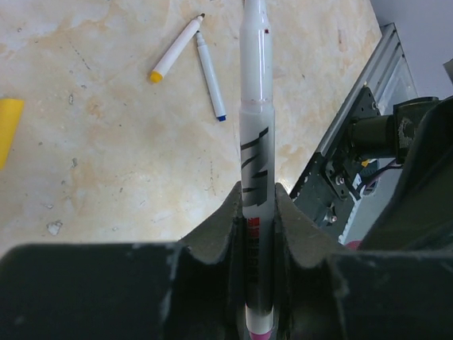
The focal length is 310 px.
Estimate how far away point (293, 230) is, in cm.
9.1
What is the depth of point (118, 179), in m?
0.230
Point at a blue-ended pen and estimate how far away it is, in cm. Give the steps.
Position in the image: (207, 66)
Edges: (198, 31), (222, 121)
Span in the image = sqrt((222 - 198)**2 + (121 - 31)**2) = 93 px
Physical span ~ 8.5 cm
Depth = focal length * physical span / span in the image = 310 * 8.5 / 93 = 28.3 cm
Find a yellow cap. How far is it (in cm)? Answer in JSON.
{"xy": [11, 108], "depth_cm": 17.8}
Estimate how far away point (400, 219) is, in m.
0.079
